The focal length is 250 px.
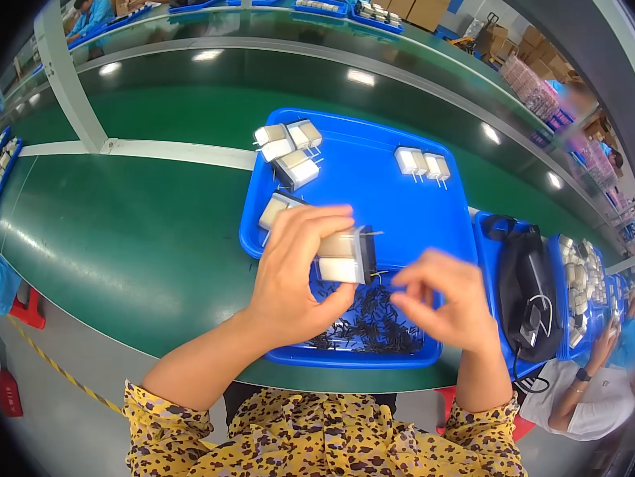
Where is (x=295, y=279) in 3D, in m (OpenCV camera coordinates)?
(-0.017, 0.031, 0.182)

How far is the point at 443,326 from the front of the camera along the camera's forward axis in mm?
186

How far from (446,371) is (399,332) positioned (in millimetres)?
105

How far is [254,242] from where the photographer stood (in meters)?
0.26

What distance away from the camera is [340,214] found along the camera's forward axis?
8.05 inches

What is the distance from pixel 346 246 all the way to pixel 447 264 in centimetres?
8.8

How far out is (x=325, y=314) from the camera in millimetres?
194

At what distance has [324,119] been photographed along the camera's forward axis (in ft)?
1.19

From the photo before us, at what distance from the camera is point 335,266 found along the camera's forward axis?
0.21 metres

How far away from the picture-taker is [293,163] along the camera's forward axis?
1.019ft

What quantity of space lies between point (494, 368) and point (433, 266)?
0.16m

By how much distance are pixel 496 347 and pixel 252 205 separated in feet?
1.07

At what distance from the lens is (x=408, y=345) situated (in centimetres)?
30.0

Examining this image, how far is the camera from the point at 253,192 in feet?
0.93

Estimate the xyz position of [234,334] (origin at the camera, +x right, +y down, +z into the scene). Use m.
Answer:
(-0.077, 0.087, 0.204)

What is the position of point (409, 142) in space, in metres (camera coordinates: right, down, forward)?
(0.158, -0.169, 0.383)

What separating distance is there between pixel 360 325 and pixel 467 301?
0.535 ft

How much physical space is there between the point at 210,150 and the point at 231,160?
4.6cm
